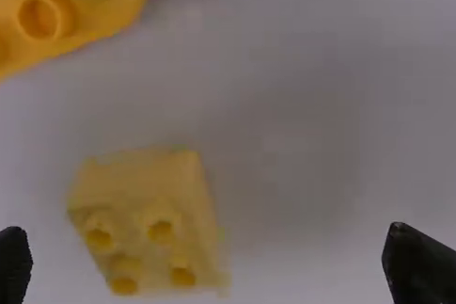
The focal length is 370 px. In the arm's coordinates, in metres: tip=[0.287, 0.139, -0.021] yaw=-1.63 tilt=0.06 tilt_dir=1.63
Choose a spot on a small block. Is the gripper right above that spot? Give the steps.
Small block: at (148, 224)
Where the gripper would land: (206, 244)
Error right in the image ≈ -0.015 m
Error up in the image ≈ 0.008 m
Image right, in the arm's axes = (cos(yaw), sin(yaw)) = (cos(-1.63), sin(-1.63)) = (-0.059, -0.998)
Image up, in the arm's axes = (-sin(yaw), cos(yaw)) = (0.998, -0.059)
Move = error right × image right + error up × image up = -0.015 × (-0.059, -0.998) + 0.008 × (0.998, -0.059) = (0.009, 0.014) m
Goal = tip + move = (0.287, 0.139) + (0.009, 0.014) = (0.296, 0.153) m
Length of the move = √(0.009² + 0.014²) = 0.017 m
Lined up (within 0.02 m)? 0.017 < 0.02, so yes
